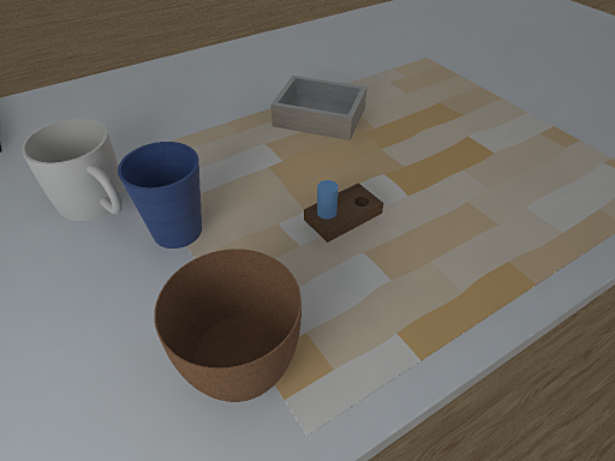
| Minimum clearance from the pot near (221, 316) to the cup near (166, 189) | 8 centimeters |
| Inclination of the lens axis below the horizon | 45° |
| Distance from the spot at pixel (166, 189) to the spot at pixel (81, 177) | 12 centimeters |
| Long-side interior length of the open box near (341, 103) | 10 centimeters |
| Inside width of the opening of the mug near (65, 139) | 8 centimeters |
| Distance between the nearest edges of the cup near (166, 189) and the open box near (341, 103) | 20 centimeters |
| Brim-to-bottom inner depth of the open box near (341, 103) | 3 centimeters |
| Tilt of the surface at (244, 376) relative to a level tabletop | 88° |
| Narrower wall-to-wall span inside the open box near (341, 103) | 7 centimeters |
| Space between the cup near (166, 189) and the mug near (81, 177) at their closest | 2 centimeters |
